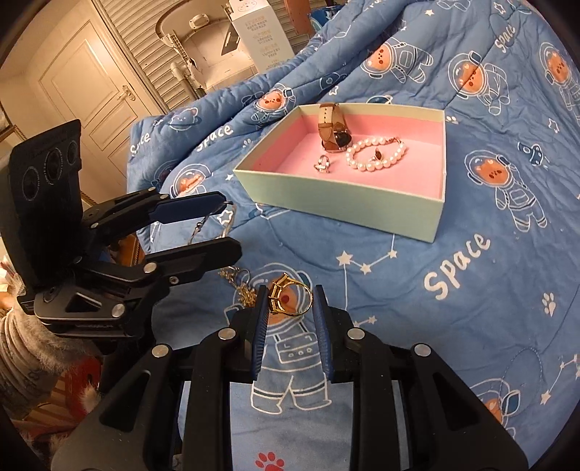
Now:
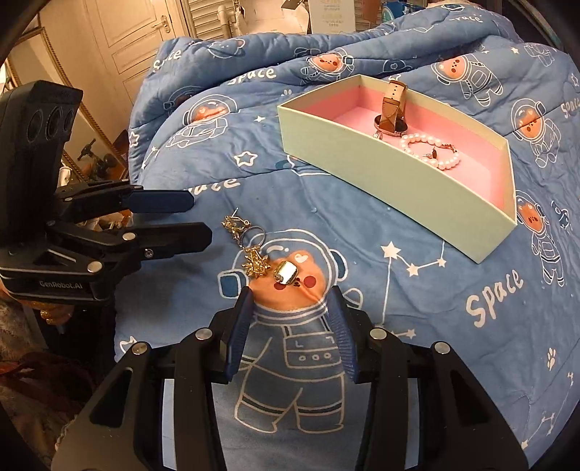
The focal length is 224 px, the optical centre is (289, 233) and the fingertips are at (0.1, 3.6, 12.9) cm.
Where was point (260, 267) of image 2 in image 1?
[250, 298]
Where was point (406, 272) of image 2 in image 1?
[360, 272]
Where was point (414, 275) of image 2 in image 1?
[368, 272]
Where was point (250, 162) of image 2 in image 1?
[229, 219]
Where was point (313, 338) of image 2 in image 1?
[296, 339]
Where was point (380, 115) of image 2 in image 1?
[322, 140]
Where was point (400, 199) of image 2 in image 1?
[344, 214]
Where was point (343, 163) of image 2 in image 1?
[294, 200]
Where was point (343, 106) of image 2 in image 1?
[293, 140]
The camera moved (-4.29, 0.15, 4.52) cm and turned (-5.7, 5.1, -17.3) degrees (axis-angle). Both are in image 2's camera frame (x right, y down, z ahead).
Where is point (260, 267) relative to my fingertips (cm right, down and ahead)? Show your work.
In image 1: (250, 298)
Lens distortion: small
Without the rotation = (250, 298) rotated by (5.7, -5.1, 17.3) degrees = (216, 259)
Parallax in x = 216 - 260 = -44 px
Pixels from centre = 216 - 289 = -73 px
Depth = (focal length * move right - pixels from centre * move ahead) / parallax = (224 * (-4.29) - (-73) * 4.52) / (-44) = (-960.96 - (-329.96)) / (-44) = -631 / (-44) = 14.3 cm
Right of the camera = (x - centre x) * depth / focal length = (260 - 289) * 14.3 / 224 = -1.9 cm
Down from the camera = (y - centre y) * depth / focal length = (267 - 233) * 14.3 / 224 = 2.2 cm
From the fingertips = (right, down, depth) - fingertips = (-1.9, 2.2, 14.3) - (0.1, 3.6, 12.9) = (-2.0, -1.4, 1.4) cm
Between the fingers? no
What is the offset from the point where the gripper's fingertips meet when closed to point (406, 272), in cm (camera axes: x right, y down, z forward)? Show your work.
In image 1: (360, 272)
Lens distortion: too large to triangulate
Depth by eye ~ 12.7 cm
Right of the camera ~ 7.4 cm
Down from the camera ~ 2.5 cm
From the fingertips = (right, down, depth) - fingertips = (7.4, 2.5, 12.7) - (0.1, 3.6, 12.9) = (7.3, -1.1, -0.2) cm
Between the fingers? no
